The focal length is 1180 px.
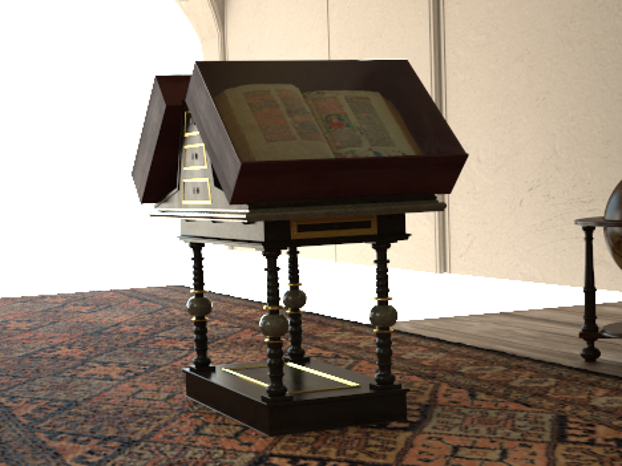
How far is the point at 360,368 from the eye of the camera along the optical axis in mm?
8128

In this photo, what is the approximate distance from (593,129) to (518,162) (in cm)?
141

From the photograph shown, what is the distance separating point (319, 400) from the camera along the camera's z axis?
20.1 ft

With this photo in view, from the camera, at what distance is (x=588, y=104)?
43.3 feet

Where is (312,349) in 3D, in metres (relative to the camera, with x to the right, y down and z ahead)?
(0.01, 0.90, 9.07)

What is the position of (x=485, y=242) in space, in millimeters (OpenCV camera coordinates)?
(2178, 125, 15109)

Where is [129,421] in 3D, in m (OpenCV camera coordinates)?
(-1.01, 1.06, 6.50)

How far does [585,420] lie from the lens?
20.5 feet

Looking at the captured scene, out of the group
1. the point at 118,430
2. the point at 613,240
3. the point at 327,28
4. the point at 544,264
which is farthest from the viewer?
the point at 327,28

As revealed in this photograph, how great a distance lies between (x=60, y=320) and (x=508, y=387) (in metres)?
5.73

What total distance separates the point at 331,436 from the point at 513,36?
930 cm

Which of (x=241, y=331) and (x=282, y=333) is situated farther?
(x=241, y=331)

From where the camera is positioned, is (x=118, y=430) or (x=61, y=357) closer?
(x=118, y=430)

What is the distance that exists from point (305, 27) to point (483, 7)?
523 centimetres

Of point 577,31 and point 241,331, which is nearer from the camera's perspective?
point 241,331

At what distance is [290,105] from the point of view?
19.9ft

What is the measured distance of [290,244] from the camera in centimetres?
602

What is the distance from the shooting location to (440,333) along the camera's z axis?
32.7 feet

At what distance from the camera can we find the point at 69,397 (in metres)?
7.29

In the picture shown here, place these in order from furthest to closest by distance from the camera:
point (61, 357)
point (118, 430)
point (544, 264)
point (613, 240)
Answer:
point (544, 264)
point (61, 357)
point (613, 240)
point (118, 430)

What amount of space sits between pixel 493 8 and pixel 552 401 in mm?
8788

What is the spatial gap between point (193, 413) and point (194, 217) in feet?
3.76

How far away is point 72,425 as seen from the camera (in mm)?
6426
